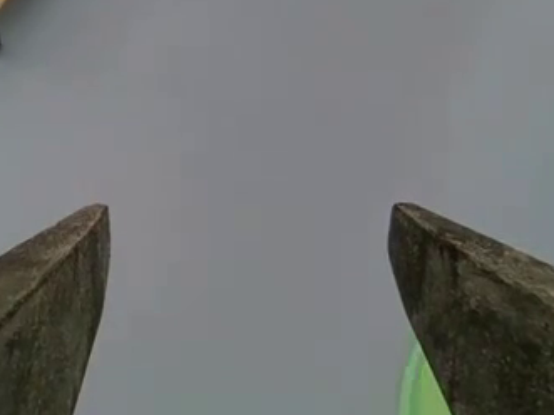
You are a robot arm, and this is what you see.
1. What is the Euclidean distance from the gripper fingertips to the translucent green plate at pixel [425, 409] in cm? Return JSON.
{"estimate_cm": 25.8}
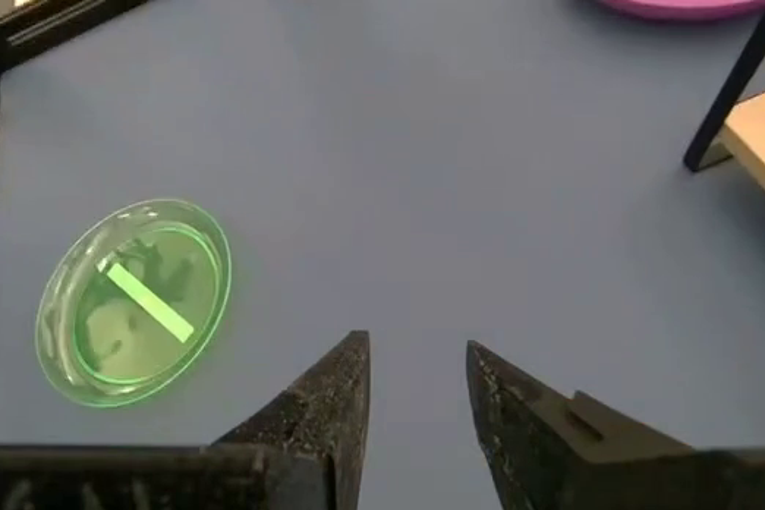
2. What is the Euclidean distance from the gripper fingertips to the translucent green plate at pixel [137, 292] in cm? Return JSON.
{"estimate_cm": 30.3}
